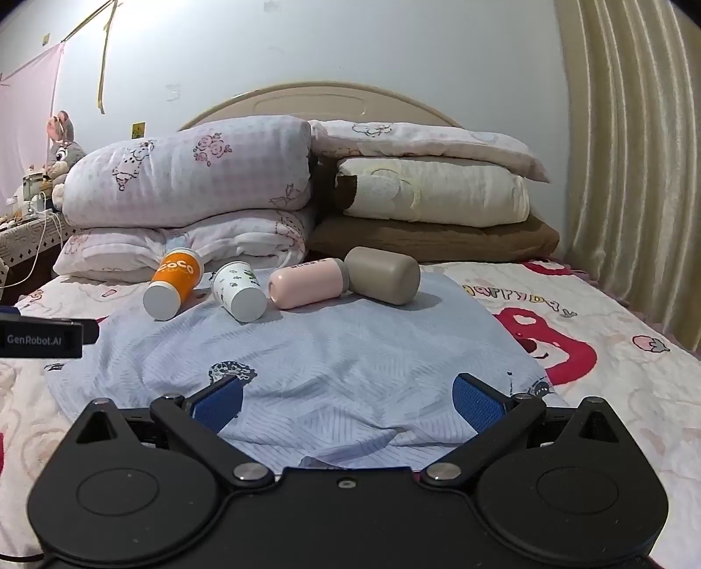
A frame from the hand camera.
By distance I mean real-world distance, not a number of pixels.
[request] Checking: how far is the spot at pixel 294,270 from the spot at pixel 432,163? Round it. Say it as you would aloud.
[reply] Forty-six centimetres
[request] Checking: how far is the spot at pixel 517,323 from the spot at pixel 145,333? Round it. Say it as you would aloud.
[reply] Fifty-eight centimetres
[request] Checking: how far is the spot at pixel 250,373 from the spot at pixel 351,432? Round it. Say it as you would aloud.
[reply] Twelve centimetres
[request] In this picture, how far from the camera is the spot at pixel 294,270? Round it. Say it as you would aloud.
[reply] Forty-seven centimetres
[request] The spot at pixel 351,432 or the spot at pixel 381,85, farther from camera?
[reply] The spot at pixel 381,85
